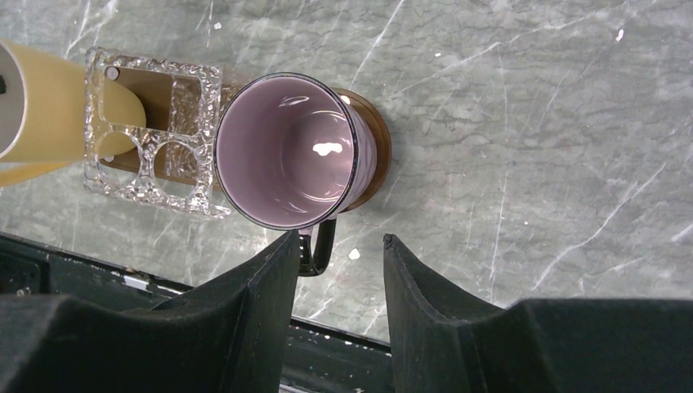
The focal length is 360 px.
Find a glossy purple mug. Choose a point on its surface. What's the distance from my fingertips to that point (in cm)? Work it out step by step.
Where the fingertips would meet: at (339, 239), depth ≈ 14.9 cm
Glossy purple mug: at (294, 143), depth ≈ 27.8 cm
Forward = object depth − fingertip depth = 27.8 − 14.9 = 12.9 cm
Right of the fingertips ≈ -4.0 cm
Down from the fingertips ≈ -5.9 cm
Total distance = √(forward² + right² + down²) = √(12.9² + (-4.0)² + (-5.9)²) = 14.7 cm
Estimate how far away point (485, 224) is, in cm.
29.0
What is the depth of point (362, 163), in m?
0.205
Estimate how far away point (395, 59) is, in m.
0.293
